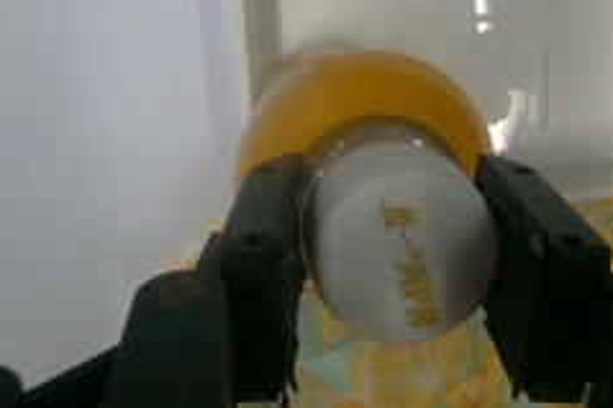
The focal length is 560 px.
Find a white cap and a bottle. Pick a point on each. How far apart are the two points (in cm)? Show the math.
White cap: pixel (398, 219), depth ~ 8.6 cm
Bottle: pixel (362, 109), depth ~ 12.2 cm
Offset in the image plane ~ 2.2 cm
Depth offset = 12.2 - 8.6 = 3.6 cm
Total distance = sqrt(offset in the image plane**2 + depth offset**2) = sqrt(2.2**2 + 3.6**2) = 4.2 cm
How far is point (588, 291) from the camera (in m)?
0.077
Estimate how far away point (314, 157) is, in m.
0.115
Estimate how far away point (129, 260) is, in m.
0.258
